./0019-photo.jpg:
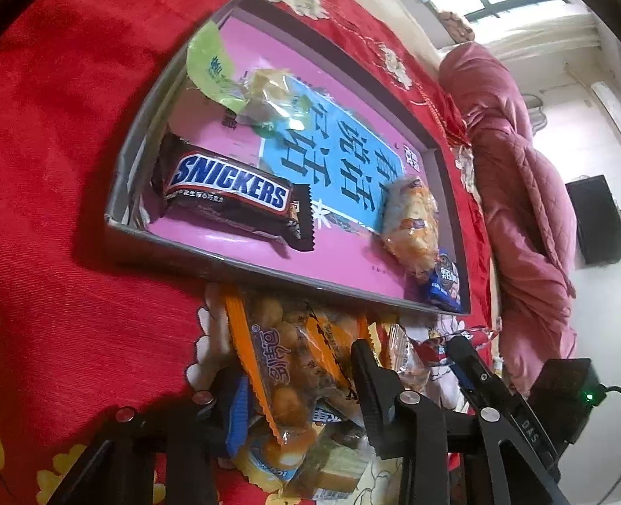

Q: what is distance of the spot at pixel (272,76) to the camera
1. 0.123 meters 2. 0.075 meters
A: 1.
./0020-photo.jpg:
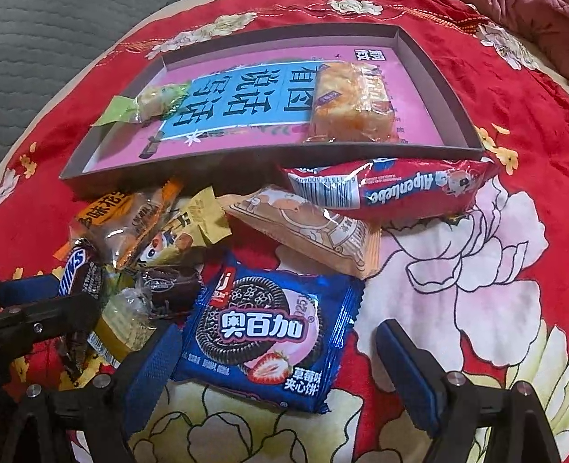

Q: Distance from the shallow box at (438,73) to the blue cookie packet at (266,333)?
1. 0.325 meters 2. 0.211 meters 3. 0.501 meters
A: 2.
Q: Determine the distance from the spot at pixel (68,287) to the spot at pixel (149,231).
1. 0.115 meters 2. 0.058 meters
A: 2.
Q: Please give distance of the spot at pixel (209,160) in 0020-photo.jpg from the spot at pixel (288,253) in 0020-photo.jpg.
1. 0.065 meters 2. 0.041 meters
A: 1.
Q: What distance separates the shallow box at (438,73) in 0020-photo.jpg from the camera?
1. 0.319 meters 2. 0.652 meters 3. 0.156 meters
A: 3.
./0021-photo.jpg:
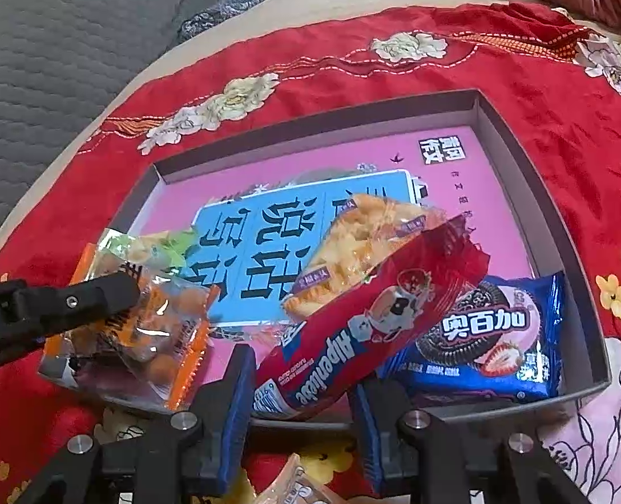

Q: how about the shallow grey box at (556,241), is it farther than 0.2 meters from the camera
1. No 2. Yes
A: 1.
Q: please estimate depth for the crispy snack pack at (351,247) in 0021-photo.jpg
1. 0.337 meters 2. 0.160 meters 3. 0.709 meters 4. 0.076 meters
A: 2.
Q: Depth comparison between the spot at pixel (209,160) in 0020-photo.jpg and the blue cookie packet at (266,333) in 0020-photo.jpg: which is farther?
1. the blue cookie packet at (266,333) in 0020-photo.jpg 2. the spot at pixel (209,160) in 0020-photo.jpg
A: 2.
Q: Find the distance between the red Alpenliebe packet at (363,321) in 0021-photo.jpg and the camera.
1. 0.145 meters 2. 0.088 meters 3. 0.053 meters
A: 2.
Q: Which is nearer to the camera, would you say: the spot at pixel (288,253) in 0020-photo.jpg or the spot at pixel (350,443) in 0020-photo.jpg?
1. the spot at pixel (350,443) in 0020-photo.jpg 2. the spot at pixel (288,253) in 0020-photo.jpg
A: 1.
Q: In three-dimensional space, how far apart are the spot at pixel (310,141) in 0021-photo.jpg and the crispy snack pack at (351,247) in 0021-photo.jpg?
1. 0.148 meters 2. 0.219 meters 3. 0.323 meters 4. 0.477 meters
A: 1.
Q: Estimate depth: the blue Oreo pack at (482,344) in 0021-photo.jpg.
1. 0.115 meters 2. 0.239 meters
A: 1.
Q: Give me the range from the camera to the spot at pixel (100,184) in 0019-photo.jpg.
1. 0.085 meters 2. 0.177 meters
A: 1.
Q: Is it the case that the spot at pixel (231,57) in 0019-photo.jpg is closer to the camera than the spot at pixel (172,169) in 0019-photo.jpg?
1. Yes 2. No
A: 2.
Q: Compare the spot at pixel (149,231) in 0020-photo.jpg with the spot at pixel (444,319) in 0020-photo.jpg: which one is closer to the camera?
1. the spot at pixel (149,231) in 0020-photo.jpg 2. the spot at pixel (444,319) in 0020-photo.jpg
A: 2.
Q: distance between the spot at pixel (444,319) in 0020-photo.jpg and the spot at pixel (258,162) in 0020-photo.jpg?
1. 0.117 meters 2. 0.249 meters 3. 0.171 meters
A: 1.
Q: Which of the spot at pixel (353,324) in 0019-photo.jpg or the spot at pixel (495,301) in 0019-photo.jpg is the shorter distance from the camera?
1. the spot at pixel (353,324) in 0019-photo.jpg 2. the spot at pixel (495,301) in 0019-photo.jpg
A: 1.
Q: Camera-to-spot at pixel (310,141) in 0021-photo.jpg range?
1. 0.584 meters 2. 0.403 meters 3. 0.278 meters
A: 3.
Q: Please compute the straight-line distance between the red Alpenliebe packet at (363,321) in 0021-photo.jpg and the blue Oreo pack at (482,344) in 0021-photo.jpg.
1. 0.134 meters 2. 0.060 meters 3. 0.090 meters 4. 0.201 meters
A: 2.
